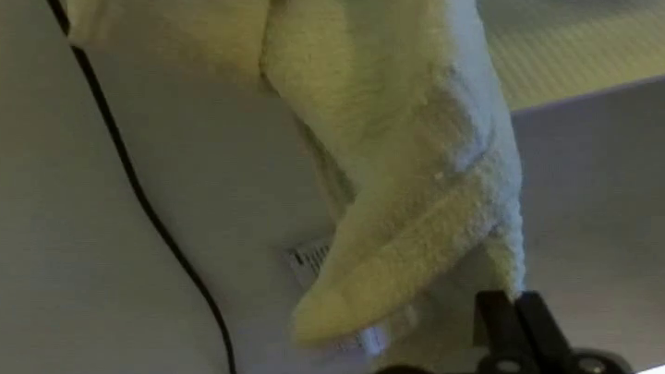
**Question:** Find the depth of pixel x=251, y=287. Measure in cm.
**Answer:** 60.7

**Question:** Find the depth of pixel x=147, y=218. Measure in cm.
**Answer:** 54.2

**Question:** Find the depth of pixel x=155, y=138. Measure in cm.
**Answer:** 49.8

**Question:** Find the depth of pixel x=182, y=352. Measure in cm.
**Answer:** 65.0

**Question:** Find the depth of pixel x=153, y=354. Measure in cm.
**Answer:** 64.3

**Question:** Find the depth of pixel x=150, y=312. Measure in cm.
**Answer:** 60.9

